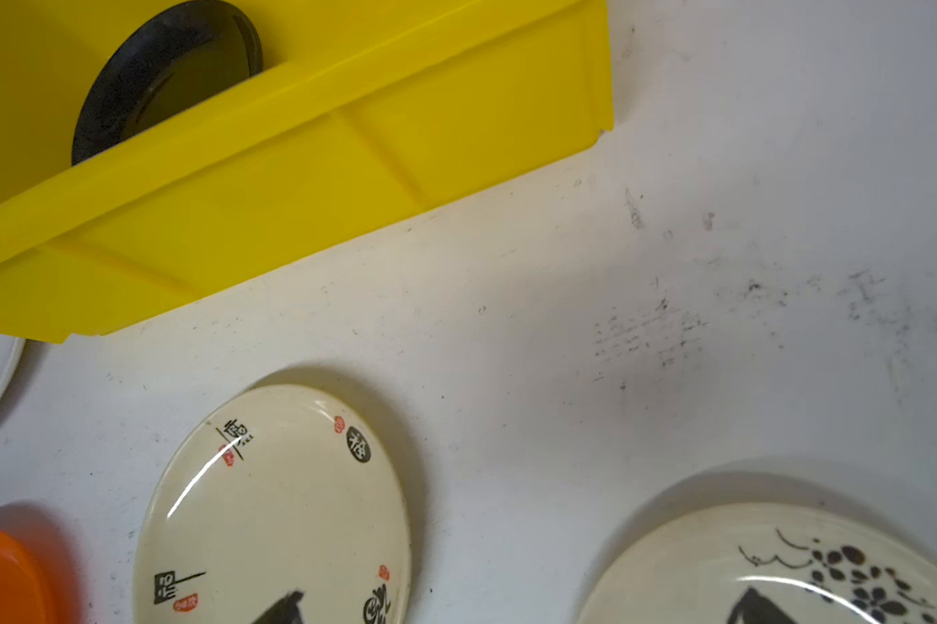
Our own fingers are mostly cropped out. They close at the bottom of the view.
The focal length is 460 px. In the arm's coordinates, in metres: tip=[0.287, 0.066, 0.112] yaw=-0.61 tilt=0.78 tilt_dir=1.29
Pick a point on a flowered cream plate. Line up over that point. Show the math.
Flowered cream plate: pixel (859, 594)
Where the gripper would land: (594, 555)
Offset right in the picture ~ 0.091 m
Offset up in the picture ~ -0.010 m
Picture right, in the arm's axes = (cos(yaw), sin(yaw)) = (cos(-0.61), sin(-0.61)) = (0.820, -0.573)
Picture up, in the arm's axes = (-sin(yaw), cos(yaw)) = (0.573, 0.820)
Move = offset right * picture right + offset up * picture up = 0.091 * (0.820, -0.573) + (-0.010) * (0.573, 0.820) = (0.069, -0.060) m
New position = tip + move = (0.287, 0.066) + (0.069, -0.060) = (0.356, 0.006) m
Length of the move = sqrt(0.069**2 + (-0.060)**2) = 0.091 m
Lined up to begin with (within 0.02 m)? 0.091 >= 0.02, so no
